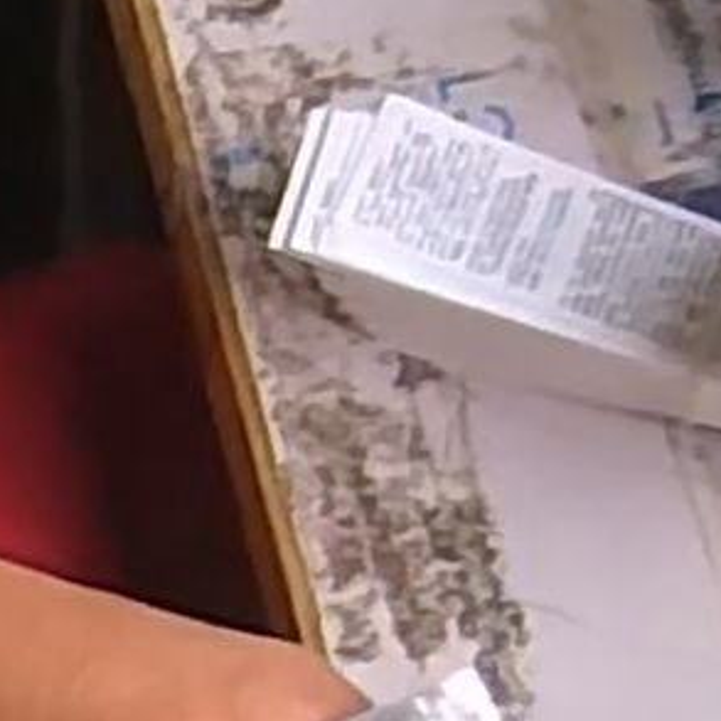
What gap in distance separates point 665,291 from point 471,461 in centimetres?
4.7

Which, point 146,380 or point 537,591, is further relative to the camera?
point 146,380

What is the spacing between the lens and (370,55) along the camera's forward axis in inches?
15.22

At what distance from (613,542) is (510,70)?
4.00 inches

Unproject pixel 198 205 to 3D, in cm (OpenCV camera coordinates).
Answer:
(-3.2, -3.0, 36.7)

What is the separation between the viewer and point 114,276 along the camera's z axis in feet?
1.460

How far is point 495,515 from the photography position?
0.351m

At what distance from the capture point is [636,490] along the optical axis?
1.169ft

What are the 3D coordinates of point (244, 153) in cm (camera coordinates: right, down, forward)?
(-2.3, -4.1, 37.3)

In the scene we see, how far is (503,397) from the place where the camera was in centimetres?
36.1

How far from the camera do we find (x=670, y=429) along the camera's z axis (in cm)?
36.2

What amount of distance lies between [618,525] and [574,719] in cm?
3.8

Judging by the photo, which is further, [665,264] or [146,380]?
[146,380]

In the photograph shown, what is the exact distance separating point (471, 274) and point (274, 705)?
102mm

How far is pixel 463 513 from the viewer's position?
35.0 cm

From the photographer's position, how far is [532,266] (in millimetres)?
344

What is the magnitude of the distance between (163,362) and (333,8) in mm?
95

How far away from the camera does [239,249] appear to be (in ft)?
1.193

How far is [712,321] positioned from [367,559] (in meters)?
0.075

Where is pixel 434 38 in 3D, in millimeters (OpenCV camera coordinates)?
(15, -66, 390)

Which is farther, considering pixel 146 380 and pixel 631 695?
pixel 146 380
